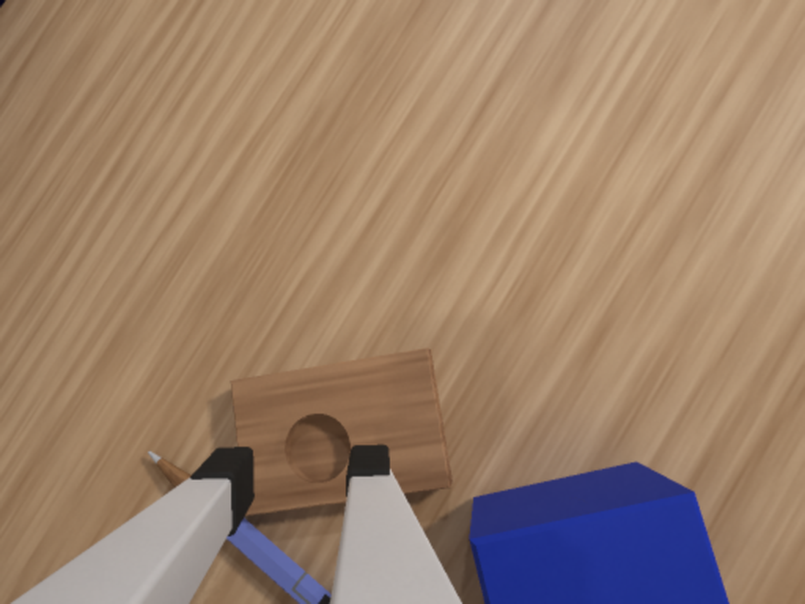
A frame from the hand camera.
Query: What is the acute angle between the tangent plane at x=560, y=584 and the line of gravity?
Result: 90°
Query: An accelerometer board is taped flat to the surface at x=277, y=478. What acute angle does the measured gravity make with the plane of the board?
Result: 90°
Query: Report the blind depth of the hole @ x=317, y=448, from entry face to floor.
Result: 0.007 metres
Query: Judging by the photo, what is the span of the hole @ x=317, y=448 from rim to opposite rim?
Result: 0.023 metres
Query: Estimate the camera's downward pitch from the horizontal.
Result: 78°
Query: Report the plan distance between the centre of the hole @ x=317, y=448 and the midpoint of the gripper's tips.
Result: 0.015 metres
